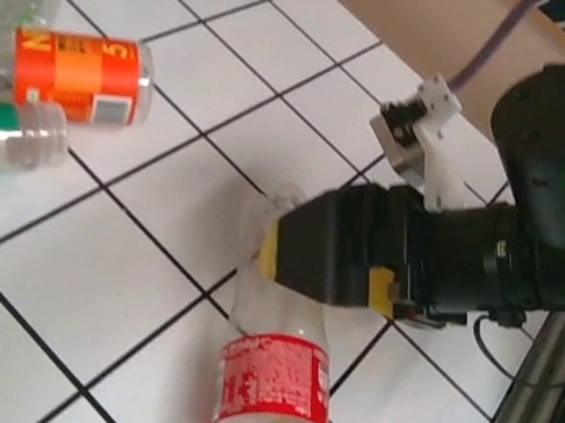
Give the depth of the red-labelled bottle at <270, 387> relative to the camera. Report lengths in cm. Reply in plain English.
The red-labelled bottle at <270, 387> lies at roughly 32.9 centimeters from the camera.

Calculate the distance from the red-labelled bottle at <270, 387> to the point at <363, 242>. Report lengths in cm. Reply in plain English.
The Euclidean distance from the red-labelled bottle at <270, 387> to the point at <363, 242> measures 8.8 centimeters.

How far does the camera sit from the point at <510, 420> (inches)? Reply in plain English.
From where the picture was taken, the point at <510, 420> is about 17.9 inches away.

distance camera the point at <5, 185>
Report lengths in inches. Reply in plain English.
From the lens, the point at <5, 185> is about 15.8 inches away.

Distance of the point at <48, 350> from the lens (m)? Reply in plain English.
From the lens, the point at <48, 350> is about 0.353 meters away.

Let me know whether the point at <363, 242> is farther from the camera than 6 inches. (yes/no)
Yes

